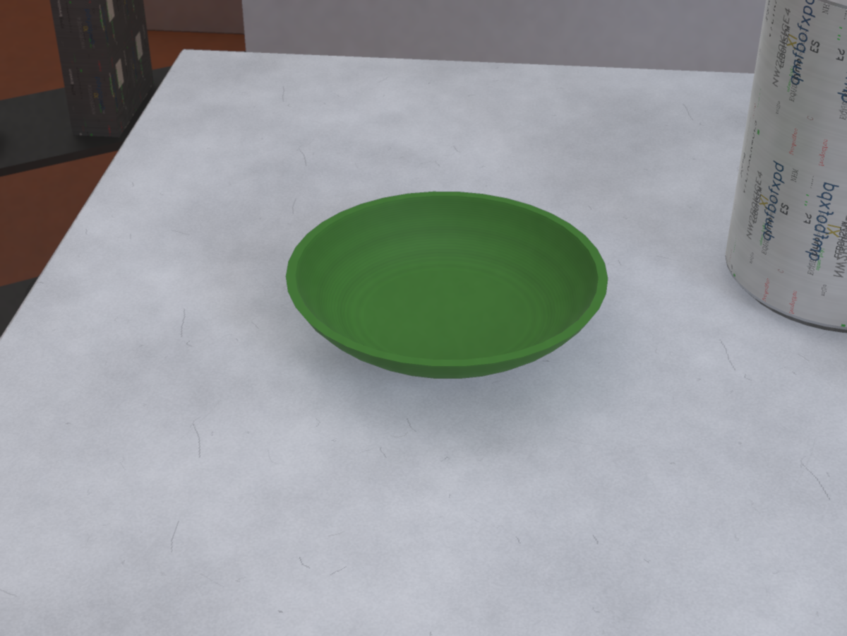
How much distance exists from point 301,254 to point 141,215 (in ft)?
0.294

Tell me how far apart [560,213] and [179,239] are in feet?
0.450

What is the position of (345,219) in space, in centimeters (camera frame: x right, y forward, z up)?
(-2.6, 42.4, 3.3)

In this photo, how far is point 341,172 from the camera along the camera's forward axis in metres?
0.492

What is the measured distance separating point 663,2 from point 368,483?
0.463 meters

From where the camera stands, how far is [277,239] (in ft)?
1.480

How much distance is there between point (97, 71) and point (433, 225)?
128.4cm

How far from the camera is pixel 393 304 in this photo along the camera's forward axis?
411 millimetres

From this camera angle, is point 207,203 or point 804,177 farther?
point 207,203

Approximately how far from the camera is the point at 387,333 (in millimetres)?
398

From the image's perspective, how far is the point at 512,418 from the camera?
1.215 feet

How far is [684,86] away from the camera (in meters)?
0.557

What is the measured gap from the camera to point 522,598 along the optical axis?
0.314 m

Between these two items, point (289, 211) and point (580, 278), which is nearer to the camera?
point (580, 278)

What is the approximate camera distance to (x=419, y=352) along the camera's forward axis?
15.35 inches

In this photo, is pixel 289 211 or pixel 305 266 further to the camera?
pixel 289 211

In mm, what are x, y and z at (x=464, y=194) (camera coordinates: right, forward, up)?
(14, 436, 42)
